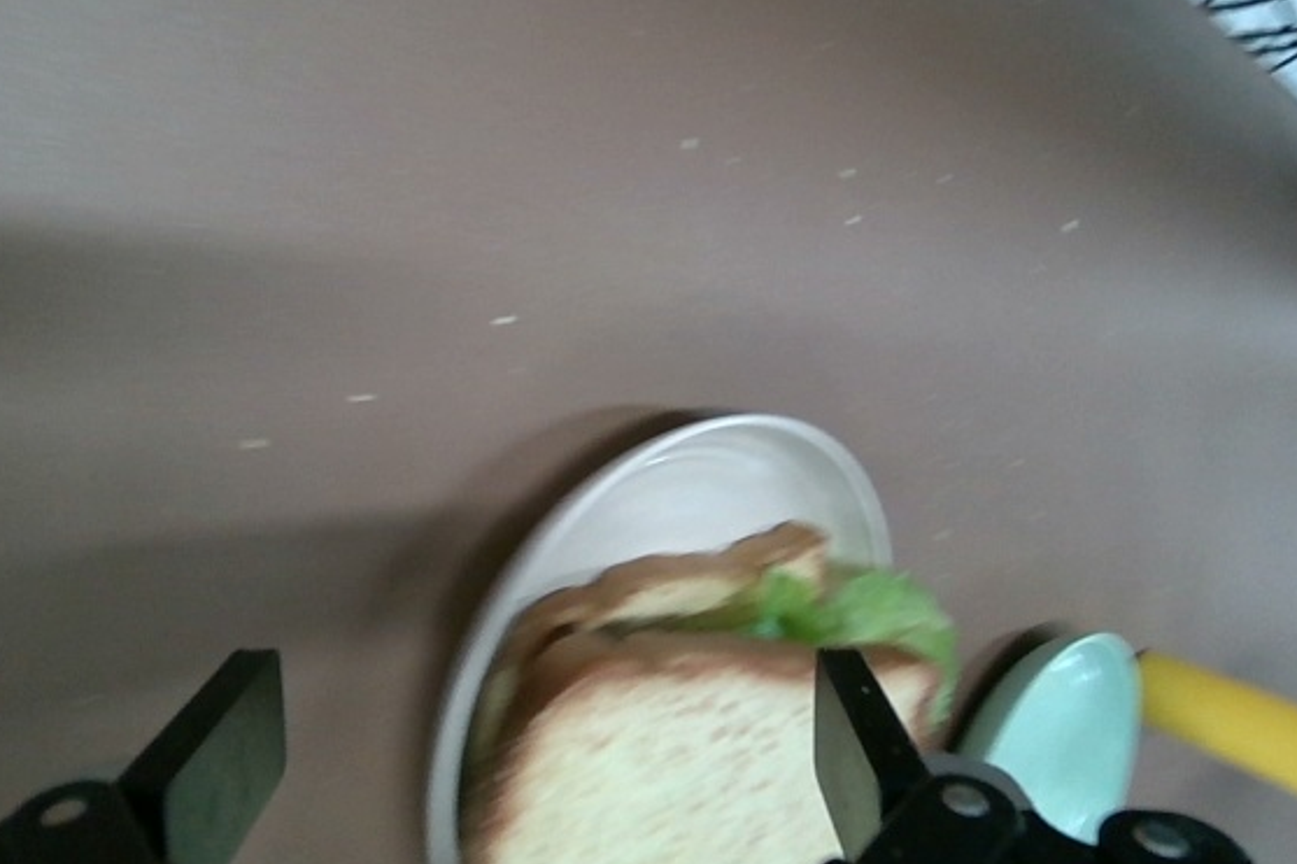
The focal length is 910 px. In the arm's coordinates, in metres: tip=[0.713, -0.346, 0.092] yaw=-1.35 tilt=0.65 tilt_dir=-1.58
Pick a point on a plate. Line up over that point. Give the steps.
Plate: at (625, 504)
Where the gripper would land: (343, 491)
Offset right in the image: about 0.092 m
Offset up in the image: about -0.028 m
Image right, in the arm's axes = (cos(yaw), sin(yaw)) = (cos(-1.35), sin(-1.35)) = (0.219, -0.976)
Image up, in the arm's axes = (-sin(yaw), cos(yaw)) = (0.976, 0.219)
Move = offset right * image right + offset up * image up = 0.092 * (0.219, -0.976) + (-0.028) * (0.976, 0.219) = (-0.007, -0.096) m
Goal = tip + move = (0.713, -0.346) + (-0.007, -0.096) = (0.706, -0.442) m
Distance to move = sqrt((-0.007)^2 + (-0.096)^2) = 0.096 m
Lined up before moving (within 0.02 m)? 0.096 >= 0.02, so no
